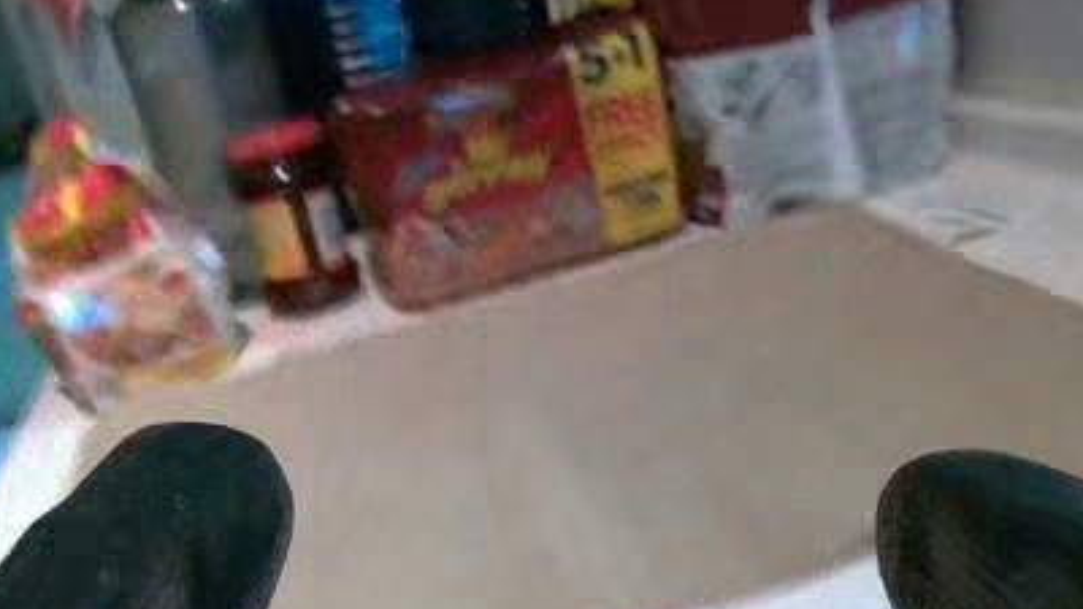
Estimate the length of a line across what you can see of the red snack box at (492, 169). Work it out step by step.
True size: about 17.6 cm
Edges: (359, 210), (667, 116)
Size in pixels = sqrt((667 - 359)^2 + (210 - 116)^2) = 322 px
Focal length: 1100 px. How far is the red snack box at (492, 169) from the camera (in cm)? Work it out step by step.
Distance = focal length * true size / size in pixels = 1100 * 17.6 / 322 = 60.1 cm
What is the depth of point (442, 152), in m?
0.583
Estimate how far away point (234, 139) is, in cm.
63.8
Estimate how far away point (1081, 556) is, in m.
0.074
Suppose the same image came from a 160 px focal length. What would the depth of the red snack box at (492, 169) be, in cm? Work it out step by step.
Distance = focal length * true size / size in pixels = 160 * 17.6 / 322 = 8.7 cm
